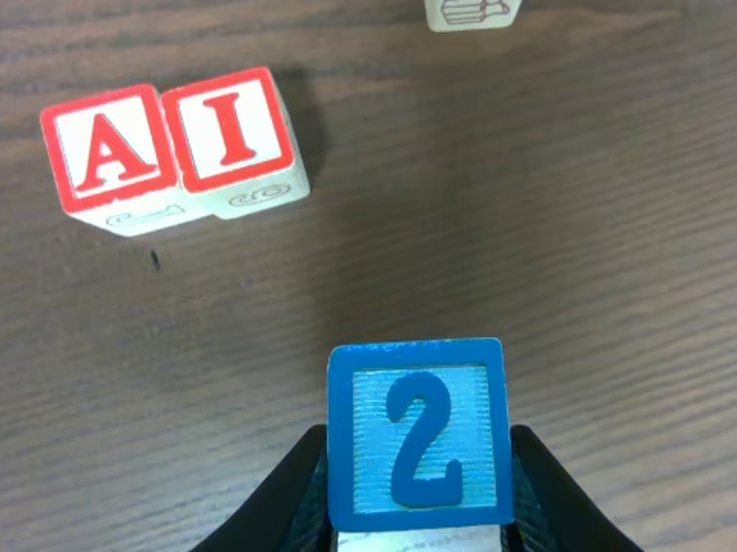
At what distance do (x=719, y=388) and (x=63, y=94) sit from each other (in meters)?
0.234

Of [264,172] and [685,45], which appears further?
[685,45]

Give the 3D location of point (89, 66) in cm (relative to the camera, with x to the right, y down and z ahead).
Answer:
(-9.0, -6.8, 17.0)

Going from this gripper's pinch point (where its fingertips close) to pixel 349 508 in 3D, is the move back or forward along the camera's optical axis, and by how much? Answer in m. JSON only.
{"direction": "back", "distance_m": 0.017}

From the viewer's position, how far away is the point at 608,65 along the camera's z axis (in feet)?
0.545

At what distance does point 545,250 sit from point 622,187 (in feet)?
0.115

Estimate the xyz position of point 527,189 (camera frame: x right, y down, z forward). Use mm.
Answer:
(53, -29, 162)

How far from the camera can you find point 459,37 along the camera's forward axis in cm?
16.8

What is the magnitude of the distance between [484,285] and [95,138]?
4.60 inches

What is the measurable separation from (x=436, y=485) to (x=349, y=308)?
0.086 metres

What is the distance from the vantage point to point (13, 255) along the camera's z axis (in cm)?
16.4

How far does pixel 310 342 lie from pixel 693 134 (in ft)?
0.487

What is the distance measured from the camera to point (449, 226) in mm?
161

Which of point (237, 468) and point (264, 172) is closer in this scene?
point (264, 172)

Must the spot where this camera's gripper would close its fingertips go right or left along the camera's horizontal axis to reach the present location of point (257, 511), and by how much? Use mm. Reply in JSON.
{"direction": "left", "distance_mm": 22}

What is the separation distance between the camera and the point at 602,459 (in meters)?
0.152

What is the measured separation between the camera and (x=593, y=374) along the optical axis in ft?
0.507

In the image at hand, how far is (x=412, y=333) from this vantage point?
158 millimetres

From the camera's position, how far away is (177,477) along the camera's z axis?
0.155m

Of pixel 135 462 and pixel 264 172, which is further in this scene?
pixel 135 462

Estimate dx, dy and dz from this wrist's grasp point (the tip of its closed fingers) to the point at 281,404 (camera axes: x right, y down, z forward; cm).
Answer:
(-3.5, 0.6, 6.2)

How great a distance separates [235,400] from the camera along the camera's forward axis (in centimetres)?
15.7

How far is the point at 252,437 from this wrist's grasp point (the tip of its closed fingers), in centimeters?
7.6

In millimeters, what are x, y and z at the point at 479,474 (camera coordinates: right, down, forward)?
(18, 32, 78)
